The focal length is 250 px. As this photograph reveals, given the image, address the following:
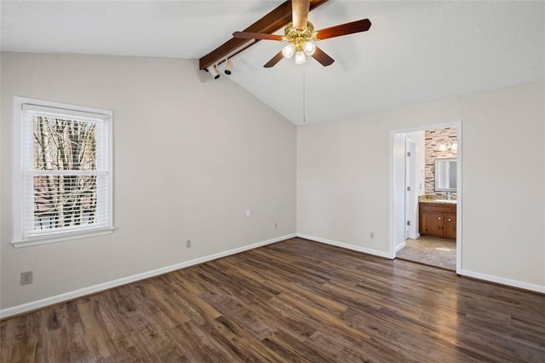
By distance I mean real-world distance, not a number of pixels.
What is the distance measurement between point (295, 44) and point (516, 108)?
2.92 metres

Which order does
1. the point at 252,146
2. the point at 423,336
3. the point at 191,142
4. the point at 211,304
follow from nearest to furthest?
the point at 423,336, the point at 211,304, the point at 191,142, the point at 252,146

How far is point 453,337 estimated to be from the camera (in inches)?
85.5

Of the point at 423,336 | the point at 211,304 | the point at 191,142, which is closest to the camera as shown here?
the point at 423,336

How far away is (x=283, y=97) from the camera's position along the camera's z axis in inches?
180

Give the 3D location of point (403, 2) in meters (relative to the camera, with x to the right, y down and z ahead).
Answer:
(1.22, -1.67, 2.31)

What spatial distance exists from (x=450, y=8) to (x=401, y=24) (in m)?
0.42

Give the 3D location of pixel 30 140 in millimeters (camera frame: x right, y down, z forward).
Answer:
(-2553, -435, 2609)

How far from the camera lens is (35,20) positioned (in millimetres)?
2027

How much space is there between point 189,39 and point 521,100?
419 centimetres

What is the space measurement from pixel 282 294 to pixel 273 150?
9.70 ft

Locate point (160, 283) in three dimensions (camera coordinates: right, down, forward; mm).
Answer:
(-1480, 1345, 3273)

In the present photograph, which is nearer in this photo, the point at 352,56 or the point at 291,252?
the point at 352,56

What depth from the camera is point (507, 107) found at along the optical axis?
10.3ft

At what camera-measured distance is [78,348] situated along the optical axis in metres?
2.07

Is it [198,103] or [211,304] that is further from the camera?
[198,103]

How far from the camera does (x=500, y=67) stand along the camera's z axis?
9.40ft

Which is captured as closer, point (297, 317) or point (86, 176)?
point (297, 317)

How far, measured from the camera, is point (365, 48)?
9.82ft

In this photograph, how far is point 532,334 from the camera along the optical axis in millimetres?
2213

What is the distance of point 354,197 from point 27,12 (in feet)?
15.4

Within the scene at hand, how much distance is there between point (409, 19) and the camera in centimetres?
248

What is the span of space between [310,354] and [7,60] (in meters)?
3.92
